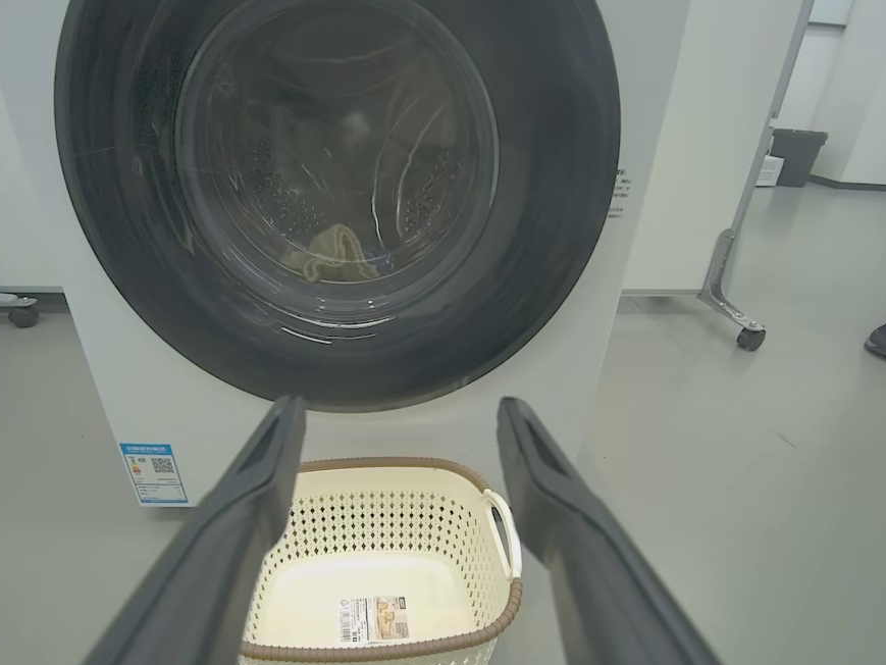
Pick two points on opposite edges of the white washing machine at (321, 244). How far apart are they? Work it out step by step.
Real size: about 57.9 cm
Edges: (50, 244), (630, 244)
Size in the image = 630 - 50 = 580 px
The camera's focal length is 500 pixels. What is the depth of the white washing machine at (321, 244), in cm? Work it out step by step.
Depth = focal length * real size / size in the image = 500 * 57.9 / 580 = 49.9 cm
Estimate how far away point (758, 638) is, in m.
0.55
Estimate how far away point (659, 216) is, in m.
1.17
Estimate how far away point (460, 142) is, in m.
0.47
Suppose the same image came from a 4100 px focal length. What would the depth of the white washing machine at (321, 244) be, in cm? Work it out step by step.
Depth = focal length * real size / size in the image = 4100 * 57.9 / 580 = 409.3 cm
